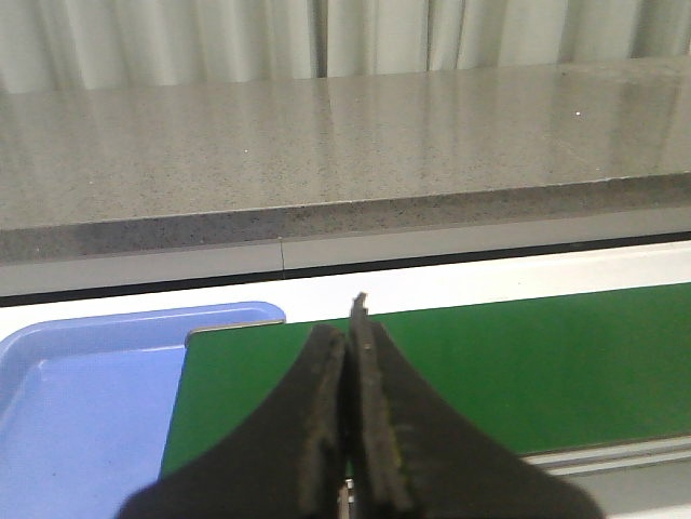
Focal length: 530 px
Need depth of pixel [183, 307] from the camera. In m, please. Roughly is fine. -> ~0.52 m
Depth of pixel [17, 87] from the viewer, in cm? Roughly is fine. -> ~104 cm
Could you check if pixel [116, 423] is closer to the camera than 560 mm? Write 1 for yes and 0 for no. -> 1
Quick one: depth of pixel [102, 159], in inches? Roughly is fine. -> ~28 in
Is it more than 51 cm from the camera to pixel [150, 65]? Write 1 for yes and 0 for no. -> 1
